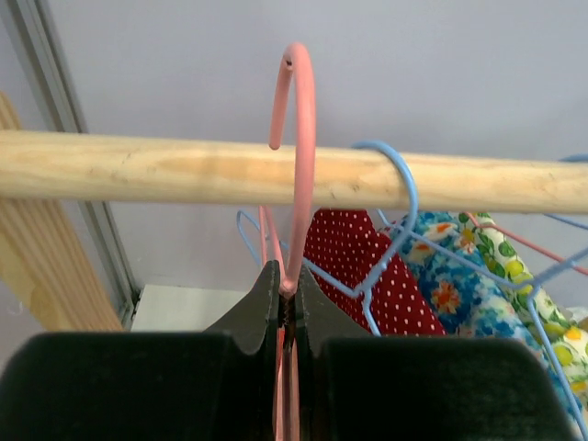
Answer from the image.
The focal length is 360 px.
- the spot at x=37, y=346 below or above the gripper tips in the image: below
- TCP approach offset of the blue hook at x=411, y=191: 2.7 cm
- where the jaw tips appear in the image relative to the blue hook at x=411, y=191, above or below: below
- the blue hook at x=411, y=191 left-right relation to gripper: right
